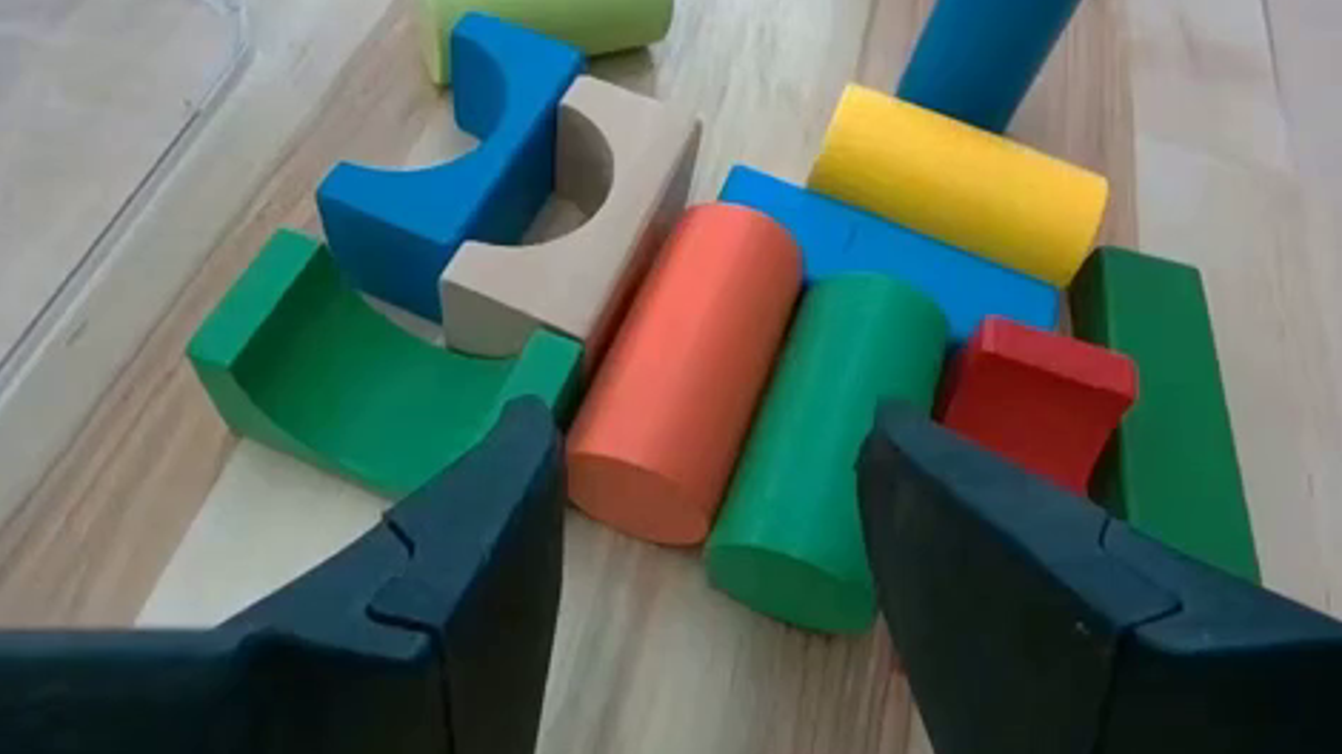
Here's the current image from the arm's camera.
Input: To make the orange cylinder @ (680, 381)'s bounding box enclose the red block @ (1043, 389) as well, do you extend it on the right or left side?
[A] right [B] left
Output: A
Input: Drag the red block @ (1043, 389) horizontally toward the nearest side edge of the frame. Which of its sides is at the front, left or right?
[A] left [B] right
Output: B
